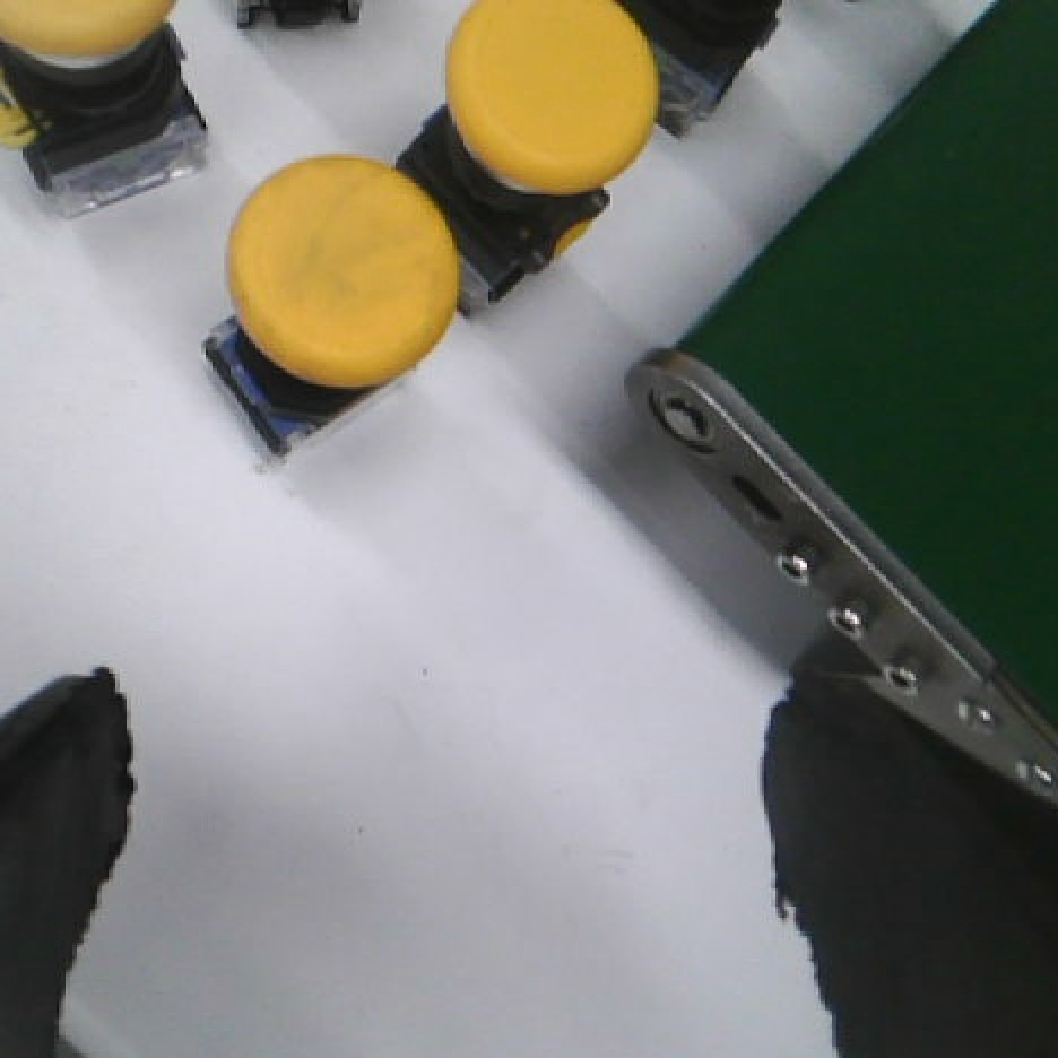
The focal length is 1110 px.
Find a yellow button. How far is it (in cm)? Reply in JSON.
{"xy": [550, 77], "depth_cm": 19.1}
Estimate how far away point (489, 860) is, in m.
0.244
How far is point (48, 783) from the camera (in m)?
0.096
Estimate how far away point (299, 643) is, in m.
0.242
